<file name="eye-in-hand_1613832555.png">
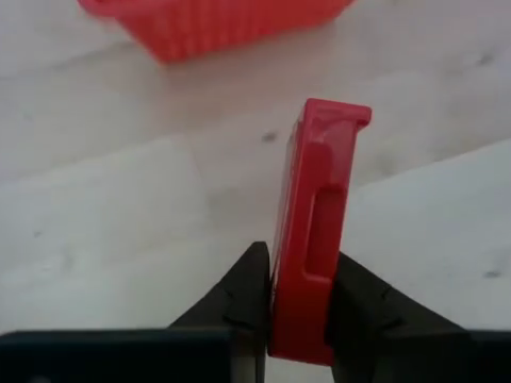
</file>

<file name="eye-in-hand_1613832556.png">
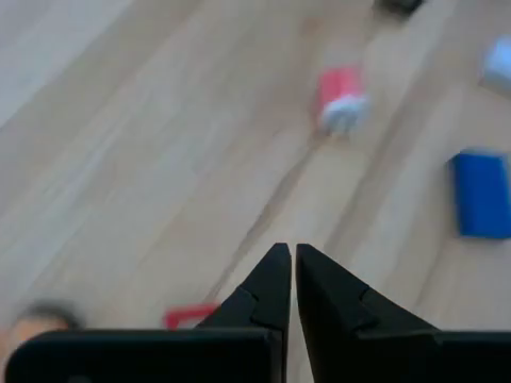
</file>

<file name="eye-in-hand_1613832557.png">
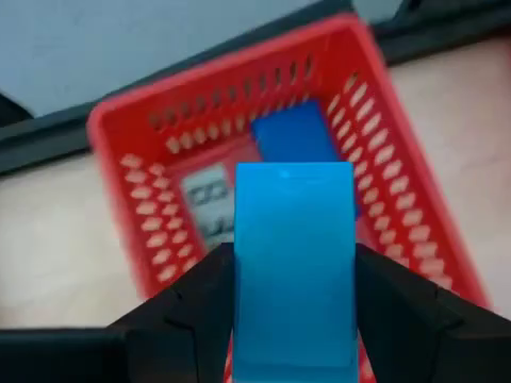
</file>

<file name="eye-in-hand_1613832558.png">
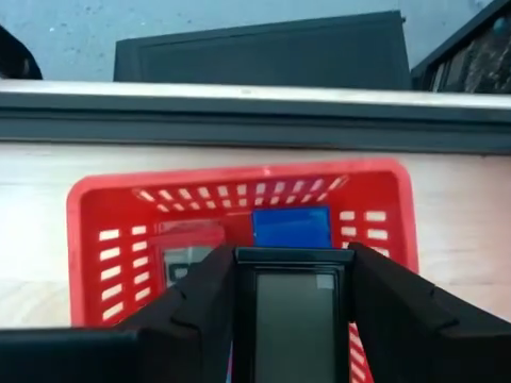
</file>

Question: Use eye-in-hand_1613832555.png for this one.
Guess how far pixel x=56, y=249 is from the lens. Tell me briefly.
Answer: Maybe 14.3 cm.

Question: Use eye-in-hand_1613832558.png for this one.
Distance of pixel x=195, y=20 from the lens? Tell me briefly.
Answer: Its depth is about 101.5 cm.

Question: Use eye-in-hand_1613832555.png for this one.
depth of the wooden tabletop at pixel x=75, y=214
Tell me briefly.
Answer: I'd estimate 14.6 cm.

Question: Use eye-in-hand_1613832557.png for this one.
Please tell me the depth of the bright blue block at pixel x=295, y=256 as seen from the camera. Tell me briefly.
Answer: I'd say 9.3 cm.

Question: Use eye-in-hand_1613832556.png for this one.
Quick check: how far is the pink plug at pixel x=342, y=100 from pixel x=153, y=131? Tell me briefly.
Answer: Close to 13.6 cm.

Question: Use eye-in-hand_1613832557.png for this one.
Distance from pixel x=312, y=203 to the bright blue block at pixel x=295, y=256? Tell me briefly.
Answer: Just about 1.5 cm.

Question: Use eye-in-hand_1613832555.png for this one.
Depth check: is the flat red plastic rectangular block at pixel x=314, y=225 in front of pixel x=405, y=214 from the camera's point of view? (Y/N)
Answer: Y.

